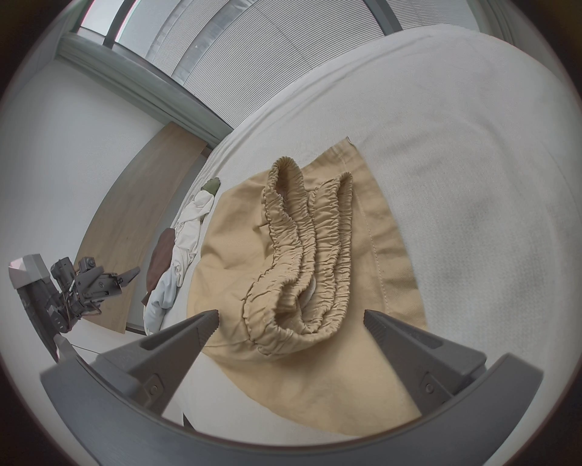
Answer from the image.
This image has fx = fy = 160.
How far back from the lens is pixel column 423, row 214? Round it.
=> around 9 centimetres
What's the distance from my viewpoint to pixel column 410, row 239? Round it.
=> around 9 centimetres
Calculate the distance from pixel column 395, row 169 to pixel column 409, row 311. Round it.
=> around 12 centimetres
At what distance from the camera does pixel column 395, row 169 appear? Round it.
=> around 12 centimetres
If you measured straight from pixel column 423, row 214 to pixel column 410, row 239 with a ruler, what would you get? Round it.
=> around 2 centimetres
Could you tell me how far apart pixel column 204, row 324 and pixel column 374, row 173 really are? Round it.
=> around 18 centimetres
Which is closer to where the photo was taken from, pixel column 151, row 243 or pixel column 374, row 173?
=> pixel column 374, row 173
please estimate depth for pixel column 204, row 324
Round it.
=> around 7 centimetres
